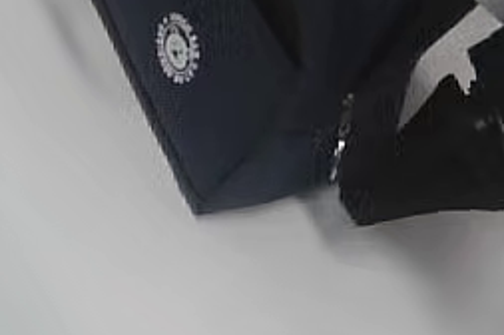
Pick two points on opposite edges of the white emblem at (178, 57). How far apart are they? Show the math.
True span ≈ 3.7 cm
Opposite edges: (178, 12), (178, 84)
Apparent span = 84 - 12 = 72 px
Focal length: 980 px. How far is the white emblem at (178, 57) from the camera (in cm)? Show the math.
Depth = focal length · true span / apparent span = 980 · 3.7 / 72 = 50.4 cm
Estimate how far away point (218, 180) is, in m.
0.52
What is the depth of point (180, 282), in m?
0.53
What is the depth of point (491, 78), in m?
0.41
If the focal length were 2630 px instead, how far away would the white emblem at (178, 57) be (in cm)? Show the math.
Depth = focal length · true span / apparent span = 2630 · 3.7 / 72 = 135.2 cm
